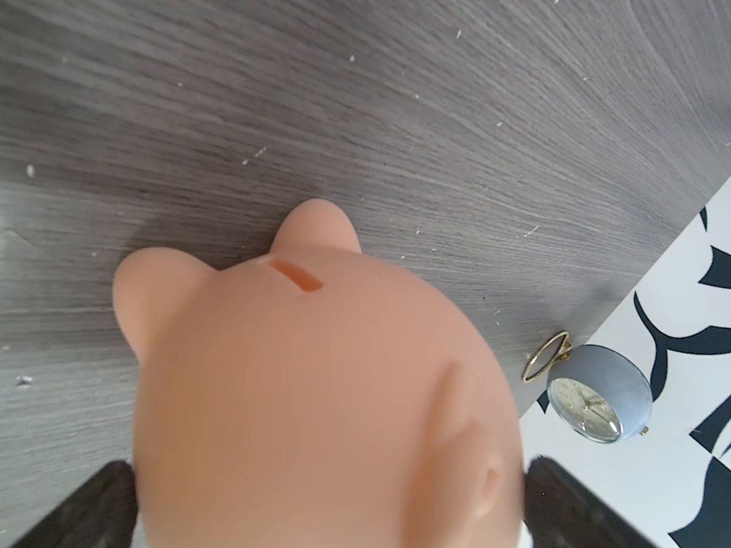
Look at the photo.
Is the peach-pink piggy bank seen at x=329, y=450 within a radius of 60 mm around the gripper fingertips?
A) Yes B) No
A)
